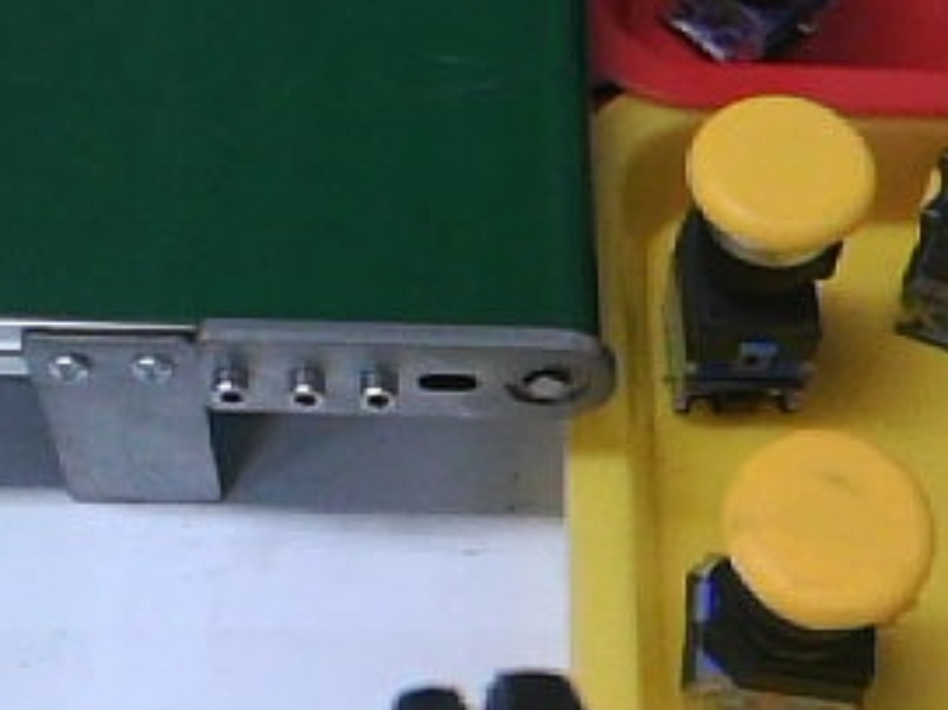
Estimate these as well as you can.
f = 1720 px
Without touching the camera, which way should the yellow button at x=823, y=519 be moved sideways so that it's centred horizontally in the frame? Answer: left
Is the yellow button narrow enough to grasp if the fingers open to 1.5 cm? Answer: Nope
